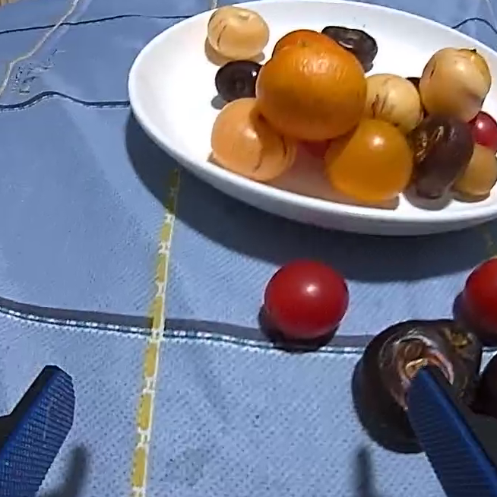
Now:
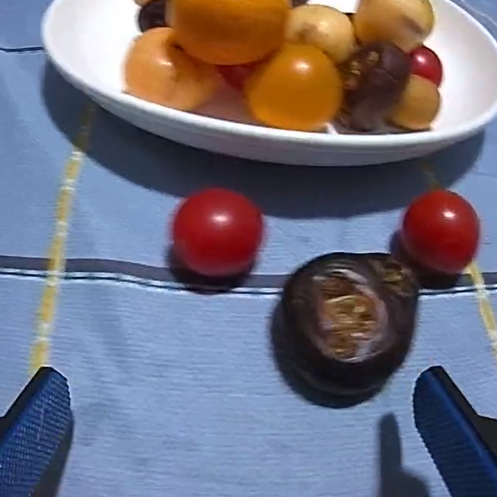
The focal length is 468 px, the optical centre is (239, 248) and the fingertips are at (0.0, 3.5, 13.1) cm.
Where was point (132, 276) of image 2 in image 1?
[229, 337]
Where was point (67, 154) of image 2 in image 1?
[159, 217]
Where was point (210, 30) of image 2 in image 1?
[296, 109]
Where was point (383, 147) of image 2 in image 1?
[451, 220]
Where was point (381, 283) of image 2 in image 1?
[450, 347]
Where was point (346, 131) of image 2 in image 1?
[416, 200]
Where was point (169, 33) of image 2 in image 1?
[253, 105]
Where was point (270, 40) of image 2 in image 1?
[351, 120]
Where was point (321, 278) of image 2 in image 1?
[400, 344]
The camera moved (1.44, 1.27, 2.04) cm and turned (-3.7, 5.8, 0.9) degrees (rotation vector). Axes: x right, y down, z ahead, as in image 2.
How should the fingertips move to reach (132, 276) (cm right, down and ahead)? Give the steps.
Match in image 1: (229, 337)
Lens distortion: small
Corrected for the turn = (229, 337) rotated by (3.7, -5.8, -0.9) degrees = (183, 307)
Parallax in x = 183 − 132 = 51 px
Pixels from centre = 183 − 239 = -56 px
Depth = (focal length × move right − pixels from centre × move ahead) ÷ parallax = (468 × 1.44 − (-56) × 2.04) ÷ 51 = (673.92 − (-114.24)) ÷ 51 = 788.16 ÷ 51 = 15.5 cm
Right of the camera = (x − centre x) × depth ÷ focal length = (132 − 239) × 15.5 ÷ 468 = -3.5 cm
Down from the camera = (y − centre y) × depth ÷ focal length = (276 − 248) × 15.5 ÷ 468 = 0.9 cm
Offset = (right, down, depth) − fingertips = (-3.5, 0.9, 15.5) − (0.0, 3.5, 13.1) = (-3.5, -2.6, 2.4) cm
Between the fingers? no
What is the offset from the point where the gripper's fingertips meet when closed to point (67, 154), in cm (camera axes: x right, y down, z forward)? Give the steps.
Match in image 1: (159, 217)
Lens distortion: too large to triangulate
Depth by eye ≈ 19.0 cm
Right of the camera ≈ -7.5 cm
Down from the camera ≈ -4.1 cm
Offset = (right, down, depth) − fingertips = (-7.5, -4.1, 19.0) − (0.0, 3.5, 13.1) = (-7.5, -7.6, 5.9) cm
Between the fingers? no
